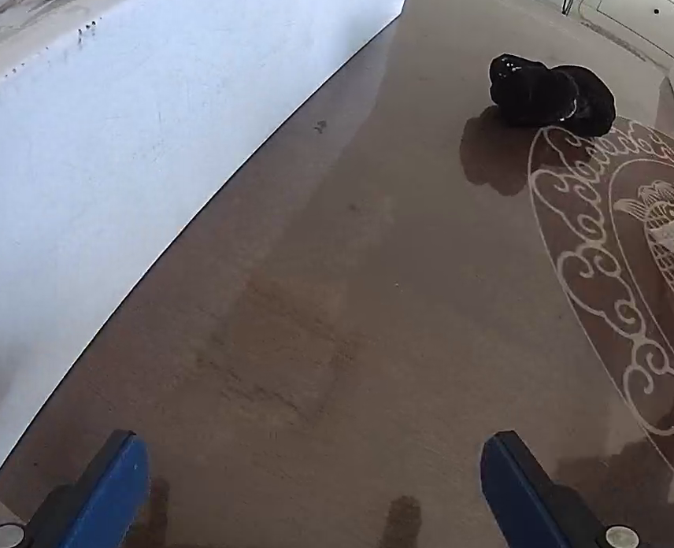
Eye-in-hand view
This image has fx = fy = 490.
Compared with point x=145, y=327, is the long white box near x=71, y=140 farther from the camera? Return a boolean.
false
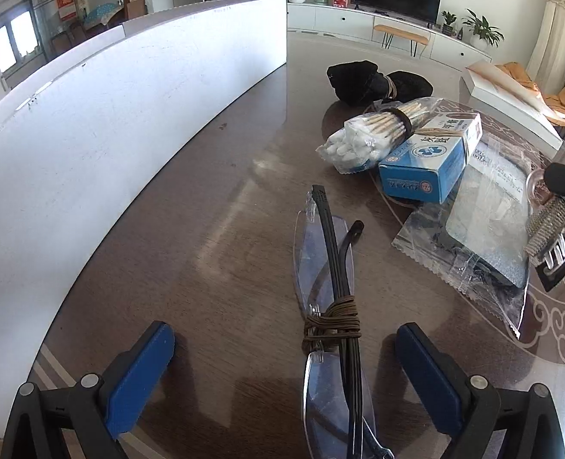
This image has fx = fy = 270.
Compared with point x=147, y=139, is the white upright board near x=74, y=131 farther from the camera? Return a boolean.
false
